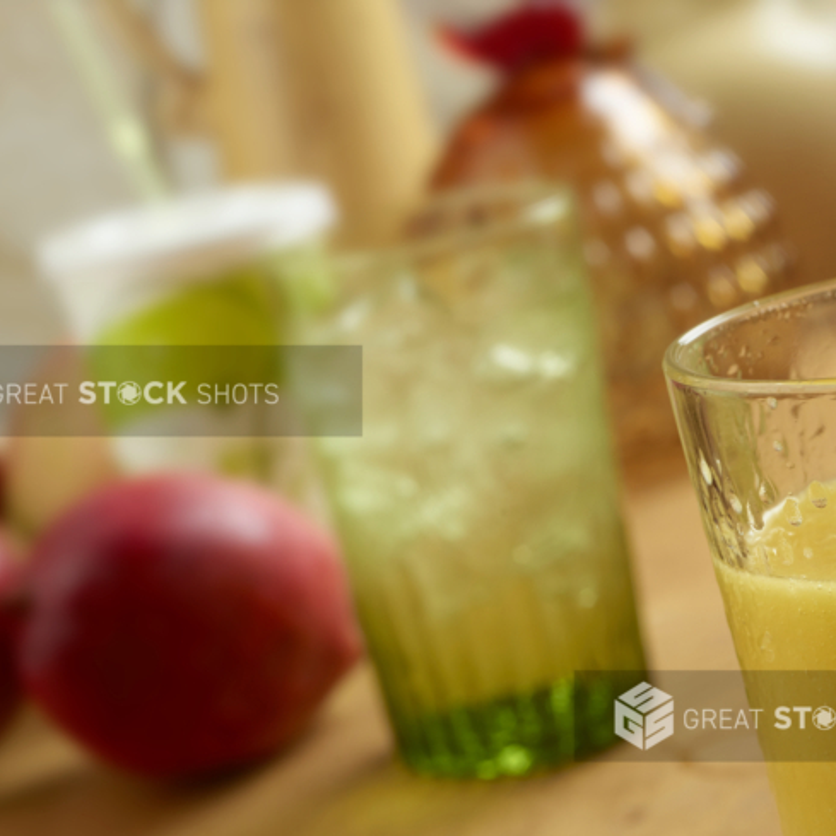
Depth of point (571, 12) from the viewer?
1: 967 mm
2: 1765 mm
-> 1
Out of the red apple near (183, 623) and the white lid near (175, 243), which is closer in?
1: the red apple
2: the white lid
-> 1
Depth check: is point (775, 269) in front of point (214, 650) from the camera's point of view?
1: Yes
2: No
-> 2
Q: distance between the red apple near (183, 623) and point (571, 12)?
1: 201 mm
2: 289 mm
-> 2
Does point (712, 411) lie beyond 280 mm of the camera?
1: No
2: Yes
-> 2
